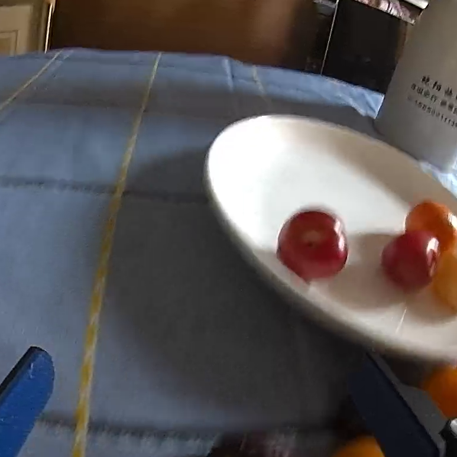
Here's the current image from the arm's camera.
I want to know how far the jug seen at [440, 83] is from the red fruit seen at [311, 241]. 0.363m
Ignore everything else; how wide is the red fruit seen at [311, 241]? 0.038m
Out of the jug and the red fruit seen at [311, 241], which one is the farther away? the jug
